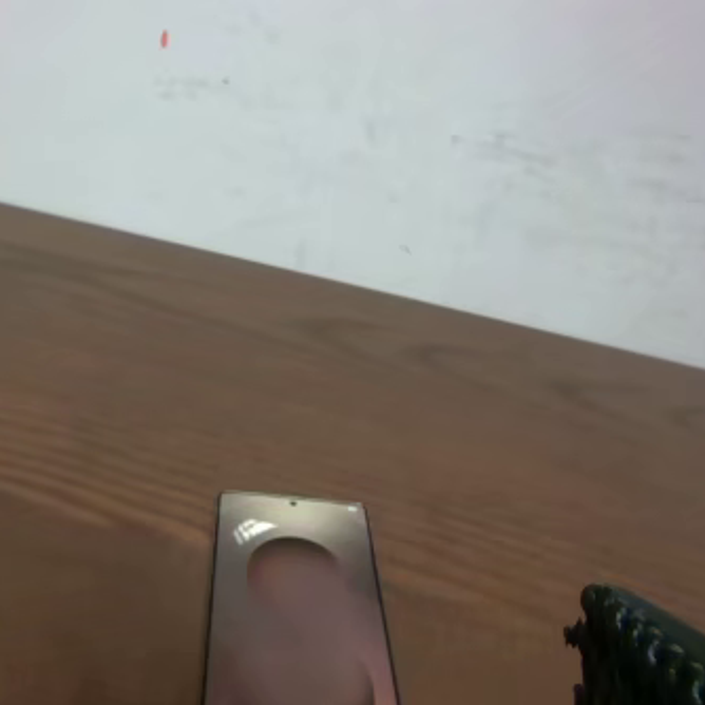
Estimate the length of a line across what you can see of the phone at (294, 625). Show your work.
True size ≈ 7.5 cm
Edges: (207, 625), (385, 625)
Apparent size = 385 - 207 = 178 px
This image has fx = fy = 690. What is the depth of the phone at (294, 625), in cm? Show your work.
Depth = focal length × true size / apparent size = 690 × 7.5 / 178 = 29.1 cm
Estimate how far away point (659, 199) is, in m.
0.549
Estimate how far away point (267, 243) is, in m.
0.614
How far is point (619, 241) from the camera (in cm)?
57.0
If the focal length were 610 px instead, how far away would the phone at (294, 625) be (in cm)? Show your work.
Depth = focal length × true size / apparent size = 610 × 7.5 / 178 = 25.7 cm
